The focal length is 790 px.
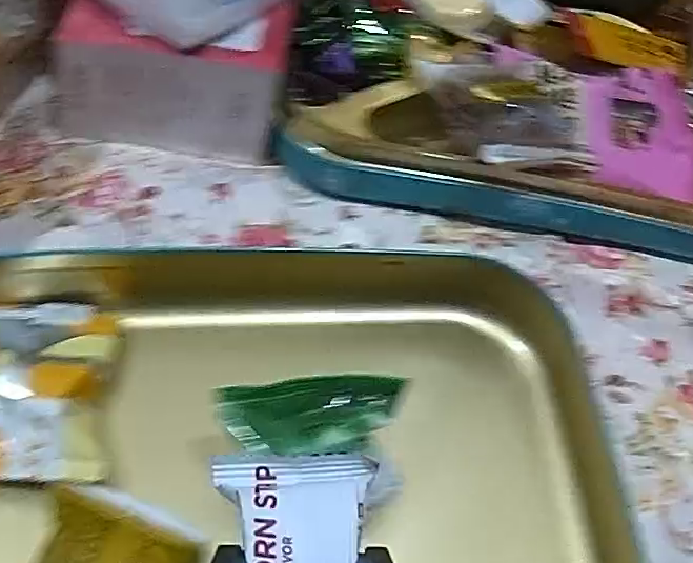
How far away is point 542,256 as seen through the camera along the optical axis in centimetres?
34.1

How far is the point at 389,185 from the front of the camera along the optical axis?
345mm

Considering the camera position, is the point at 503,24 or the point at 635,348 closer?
the point at 635,348

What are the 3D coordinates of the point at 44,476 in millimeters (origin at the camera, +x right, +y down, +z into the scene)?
(-99, 62, 237)

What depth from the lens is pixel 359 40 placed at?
1.176ft

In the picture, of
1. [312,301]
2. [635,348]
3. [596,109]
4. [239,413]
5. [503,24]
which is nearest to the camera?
[239,413]

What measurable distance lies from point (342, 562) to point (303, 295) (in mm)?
167

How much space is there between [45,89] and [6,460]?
217mm

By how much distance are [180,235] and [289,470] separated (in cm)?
19.0

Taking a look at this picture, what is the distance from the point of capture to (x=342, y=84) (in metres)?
0.353

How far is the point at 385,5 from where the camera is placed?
0.372m

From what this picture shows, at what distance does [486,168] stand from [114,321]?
0.567ft

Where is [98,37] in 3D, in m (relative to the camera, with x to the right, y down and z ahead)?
(-0.104, -0.107, 0.313)

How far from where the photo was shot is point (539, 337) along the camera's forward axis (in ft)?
0.985

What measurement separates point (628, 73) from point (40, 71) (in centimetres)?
29.8

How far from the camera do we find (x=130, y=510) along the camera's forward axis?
0.231 meters

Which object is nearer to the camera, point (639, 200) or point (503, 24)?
point (639, 200)

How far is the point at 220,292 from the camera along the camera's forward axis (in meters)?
0.294

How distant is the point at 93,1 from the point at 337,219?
5.80 inches

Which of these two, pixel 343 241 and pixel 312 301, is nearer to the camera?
pixel 312 301

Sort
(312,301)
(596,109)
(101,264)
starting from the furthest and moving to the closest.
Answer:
(596,109)
(312,301)
(101,264)

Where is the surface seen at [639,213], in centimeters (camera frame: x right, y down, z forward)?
(13.8, -3.5, 35.2)

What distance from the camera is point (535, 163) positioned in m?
0.328
